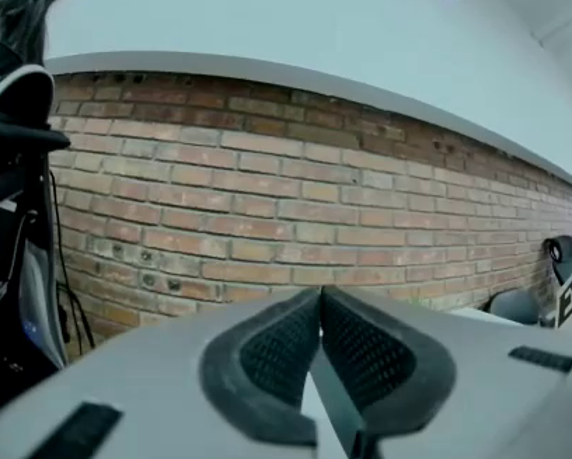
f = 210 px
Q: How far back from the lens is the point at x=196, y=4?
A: 14.5 in
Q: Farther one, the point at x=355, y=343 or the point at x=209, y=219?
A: the point at x=209, y=219
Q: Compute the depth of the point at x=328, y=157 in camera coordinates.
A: 22.5 in
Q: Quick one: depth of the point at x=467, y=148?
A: 24.7 in
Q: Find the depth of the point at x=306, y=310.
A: 4.1 in
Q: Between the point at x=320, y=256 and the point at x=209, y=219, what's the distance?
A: 12.1 in
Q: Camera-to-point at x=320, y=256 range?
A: 22.7 in
